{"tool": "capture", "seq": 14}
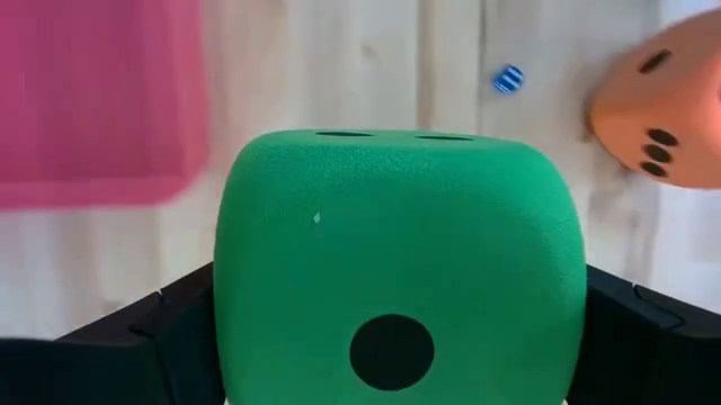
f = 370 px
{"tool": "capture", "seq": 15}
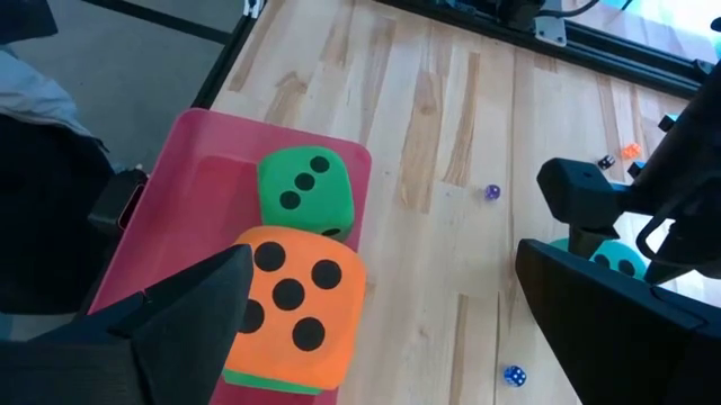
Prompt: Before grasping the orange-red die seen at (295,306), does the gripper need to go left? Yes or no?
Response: yes

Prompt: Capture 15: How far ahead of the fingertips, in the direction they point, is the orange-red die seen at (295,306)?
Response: 6.6 cm

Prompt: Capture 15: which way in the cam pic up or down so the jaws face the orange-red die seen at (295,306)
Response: down

